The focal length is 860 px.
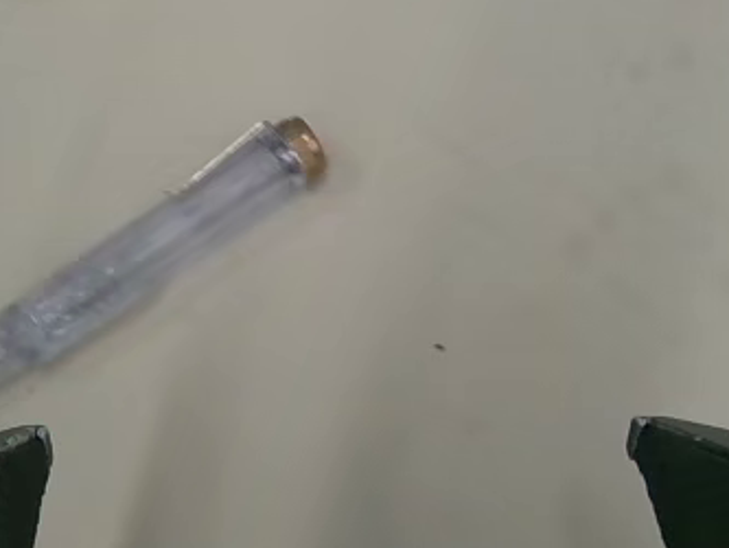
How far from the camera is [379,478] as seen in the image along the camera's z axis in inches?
5.98

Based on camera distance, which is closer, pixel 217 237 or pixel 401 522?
pixel 401 522

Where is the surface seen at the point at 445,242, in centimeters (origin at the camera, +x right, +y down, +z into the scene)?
(1.5, -0.6, 17.3)

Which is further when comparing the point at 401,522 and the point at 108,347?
the point at 108,347

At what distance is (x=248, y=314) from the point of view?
6.68 inches

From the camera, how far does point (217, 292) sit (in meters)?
0.173

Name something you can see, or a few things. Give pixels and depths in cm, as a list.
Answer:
- tester [101,281]: 17.6 cm

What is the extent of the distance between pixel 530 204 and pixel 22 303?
10.6cm

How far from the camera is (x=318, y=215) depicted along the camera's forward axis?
0.584 ft

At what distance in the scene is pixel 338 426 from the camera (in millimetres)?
158

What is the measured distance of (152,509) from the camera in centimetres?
15.3

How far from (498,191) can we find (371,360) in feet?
0.142

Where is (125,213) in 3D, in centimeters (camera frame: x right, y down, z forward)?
(-5.1, -1.3, 18.3)

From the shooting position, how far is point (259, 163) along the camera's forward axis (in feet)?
0.599

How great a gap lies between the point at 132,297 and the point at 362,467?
0.197 ft

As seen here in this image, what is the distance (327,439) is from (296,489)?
11mm

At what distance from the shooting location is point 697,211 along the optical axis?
174 mm

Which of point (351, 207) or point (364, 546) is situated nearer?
point (364, 546)
